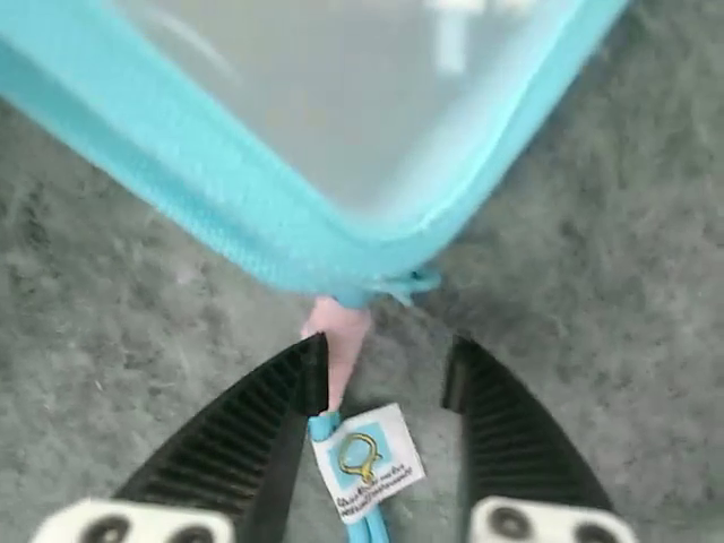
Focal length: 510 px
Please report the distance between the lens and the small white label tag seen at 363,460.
Roughly 0.157 metres
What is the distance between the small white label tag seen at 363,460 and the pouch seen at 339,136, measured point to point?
Roughly 0.097 metres
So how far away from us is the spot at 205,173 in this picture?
Roughly 0.073 metres
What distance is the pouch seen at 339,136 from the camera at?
Roughly 0.138 metres
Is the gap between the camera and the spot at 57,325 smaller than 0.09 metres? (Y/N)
N
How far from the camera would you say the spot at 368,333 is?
Roughly 0.149 metres
